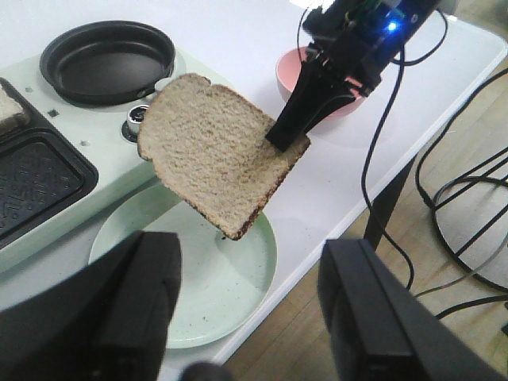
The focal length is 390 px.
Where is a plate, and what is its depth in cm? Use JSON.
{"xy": [226, 273], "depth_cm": 39.5}
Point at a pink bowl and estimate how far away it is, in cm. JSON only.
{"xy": [288, 65], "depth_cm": 56.1}
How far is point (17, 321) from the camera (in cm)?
6.9
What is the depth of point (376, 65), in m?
0.278
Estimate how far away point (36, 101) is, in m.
0.468
